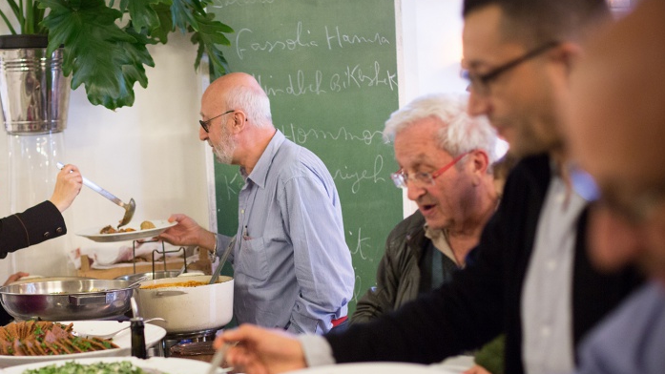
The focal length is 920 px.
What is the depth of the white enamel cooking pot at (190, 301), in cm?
368.0
